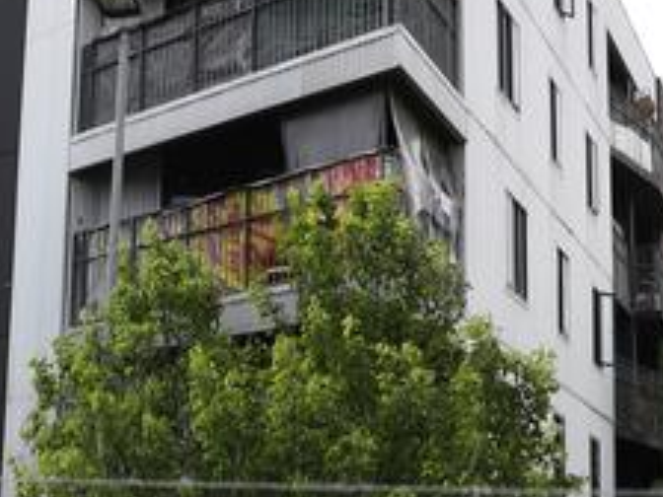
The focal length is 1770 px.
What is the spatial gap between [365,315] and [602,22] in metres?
22.8

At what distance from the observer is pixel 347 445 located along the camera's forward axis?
1479cm

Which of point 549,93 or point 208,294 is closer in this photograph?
point 208,294

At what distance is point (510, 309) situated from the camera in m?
26.1

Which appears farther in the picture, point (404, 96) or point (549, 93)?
point (549, 93)

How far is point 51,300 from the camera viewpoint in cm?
2537

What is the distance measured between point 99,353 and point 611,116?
874 inches

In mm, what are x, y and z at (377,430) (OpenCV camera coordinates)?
(376, 1531, 15101)

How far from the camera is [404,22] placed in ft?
72.2

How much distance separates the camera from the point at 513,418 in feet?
52.3

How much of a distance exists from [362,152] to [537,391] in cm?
652

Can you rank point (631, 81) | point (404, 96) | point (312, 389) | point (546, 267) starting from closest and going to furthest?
point (312, 389) → point (404, 96) → point (546, 267) → point (631, 81)

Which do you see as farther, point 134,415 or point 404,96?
point 404,96

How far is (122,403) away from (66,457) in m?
0.82

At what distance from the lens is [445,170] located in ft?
79.6

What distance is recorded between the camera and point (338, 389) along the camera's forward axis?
49.9 feet

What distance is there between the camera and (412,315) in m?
16.2

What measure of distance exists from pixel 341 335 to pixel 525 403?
1834 millimetres

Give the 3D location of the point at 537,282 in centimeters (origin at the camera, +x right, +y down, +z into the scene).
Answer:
(318, 53, 2834)

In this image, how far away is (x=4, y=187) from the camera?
86.0 feet

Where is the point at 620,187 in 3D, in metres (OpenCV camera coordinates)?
(6.36, -1.36, 40.52)

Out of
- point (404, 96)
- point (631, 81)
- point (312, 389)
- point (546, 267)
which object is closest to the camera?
point (312, 389)

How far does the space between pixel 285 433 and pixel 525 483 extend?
216cm
